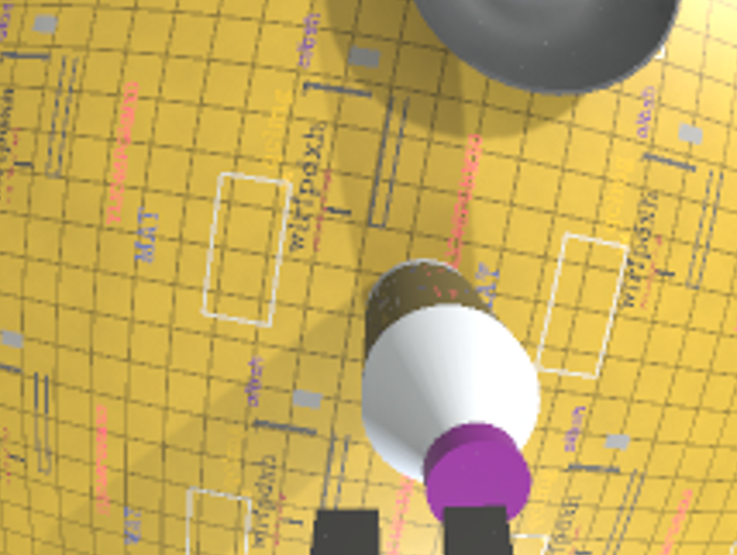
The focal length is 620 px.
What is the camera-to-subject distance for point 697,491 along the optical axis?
1.290 feet

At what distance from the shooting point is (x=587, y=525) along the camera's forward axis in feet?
1.304

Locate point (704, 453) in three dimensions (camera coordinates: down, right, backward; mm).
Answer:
(126, 241, -388)

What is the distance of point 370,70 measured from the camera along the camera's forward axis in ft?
1.138

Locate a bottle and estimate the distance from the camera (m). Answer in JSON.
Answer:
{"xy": [445, 387], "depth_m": 0.194}

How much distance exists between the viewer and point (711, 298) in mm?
368

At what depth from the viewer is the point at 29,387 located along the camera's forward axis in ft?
1.256

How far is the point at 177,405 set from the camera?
1.257 ft

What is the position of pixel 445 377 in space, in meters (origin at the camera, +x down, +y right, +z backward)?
(0.032, 0.025, -0.198)

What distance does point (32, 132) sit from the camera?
0.353 meters

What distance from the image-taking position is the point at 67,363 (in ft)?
1.245
